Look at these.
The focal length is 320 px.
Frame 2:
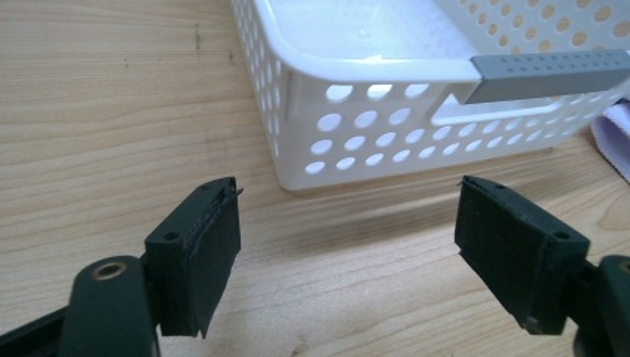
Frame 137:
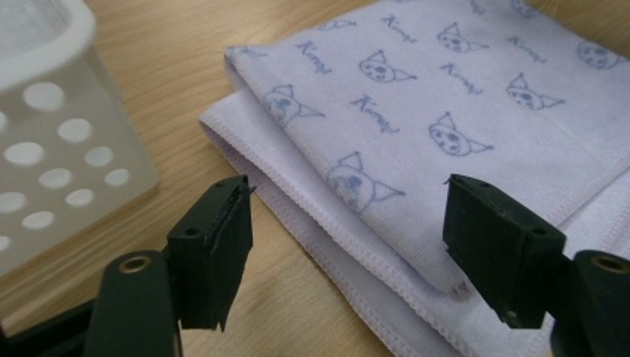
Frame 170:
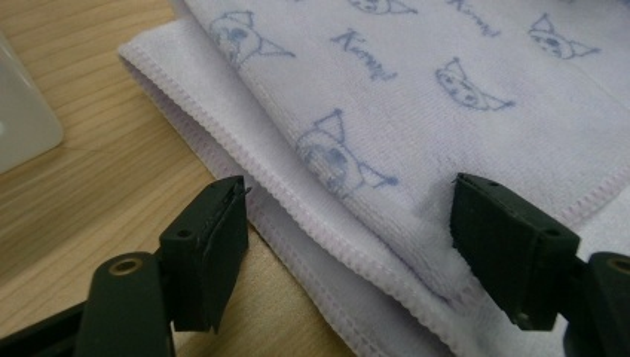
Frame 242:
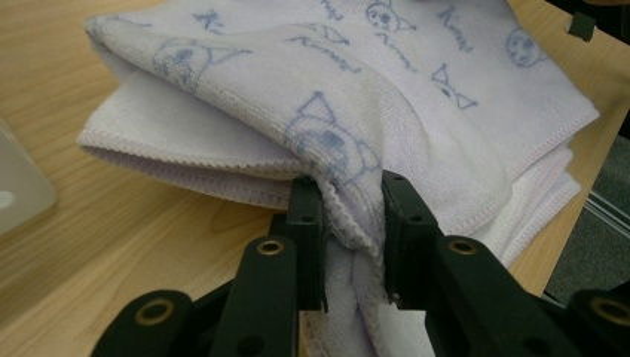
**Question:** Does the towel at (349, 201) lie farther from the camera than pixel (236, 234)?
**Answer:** no

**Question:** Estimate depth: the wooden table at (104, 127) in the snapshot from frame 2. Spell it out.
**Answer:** seventeen centimetres

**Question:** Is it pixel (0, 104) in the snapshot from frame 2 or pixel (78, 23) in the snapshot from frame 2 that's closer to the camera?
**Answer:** pixel (0, 104) in the snapshot from frame 2

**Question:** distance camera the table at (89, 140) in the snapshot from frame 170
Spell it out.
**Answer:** twelve centimetres

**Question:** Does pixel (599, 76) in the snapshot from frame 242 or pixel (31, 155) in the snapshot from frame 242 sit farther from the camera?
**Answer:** pixel (599, 76) in the snapshot from frame 242

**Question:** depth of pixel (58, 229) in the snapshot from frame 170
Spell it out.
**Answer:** ten centimetres

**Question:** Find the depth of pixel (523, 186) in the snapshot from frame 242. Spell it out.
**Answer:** seventeen centimetres

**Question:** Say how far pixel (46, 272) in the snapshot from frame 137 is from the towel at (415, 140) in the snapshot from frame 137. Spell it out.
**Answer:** seventeen centimetres

